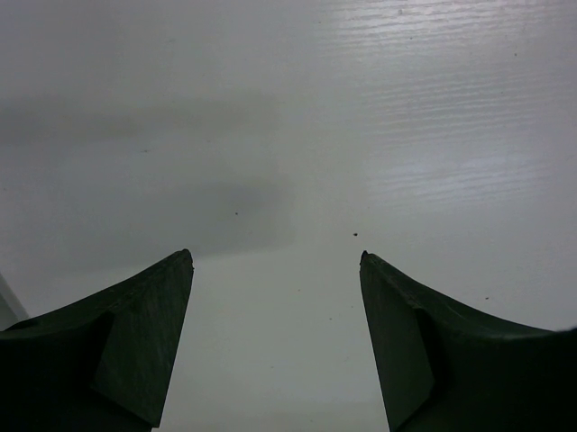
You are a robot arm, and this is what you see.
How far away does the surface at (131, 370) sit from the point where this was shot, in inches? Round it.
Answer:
4
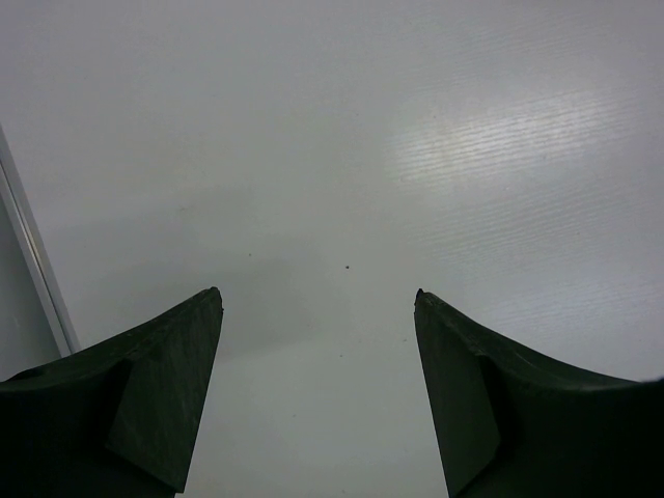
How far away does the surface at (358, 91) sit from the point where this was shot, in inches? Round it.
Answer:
13
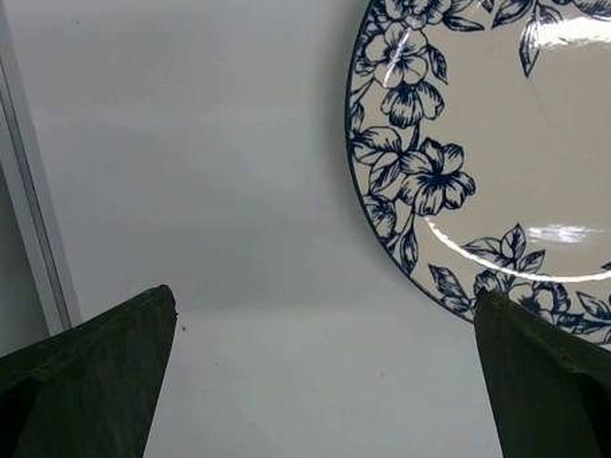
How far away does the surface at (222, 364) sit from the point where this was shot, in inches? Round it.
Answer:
12
